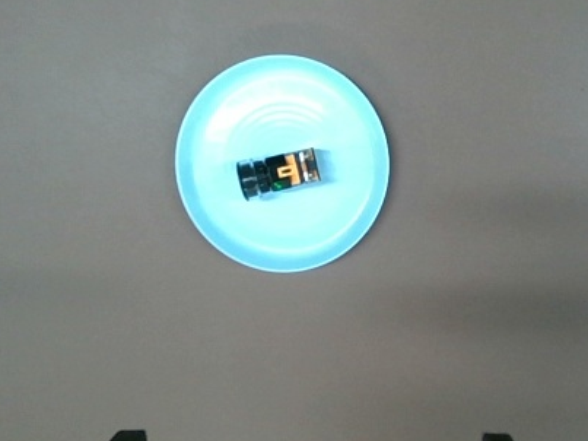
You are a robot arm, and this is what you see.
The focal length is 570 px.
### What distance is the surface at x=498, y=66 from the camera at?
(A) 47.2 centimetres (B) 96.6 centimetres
A

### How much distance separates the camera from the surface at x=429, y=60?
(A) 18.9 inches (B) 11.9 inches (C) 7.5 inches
A

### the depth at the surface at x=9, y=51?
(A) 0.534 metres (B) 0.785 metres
A

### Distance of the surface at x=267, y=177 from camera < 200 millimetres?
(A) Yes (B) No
B

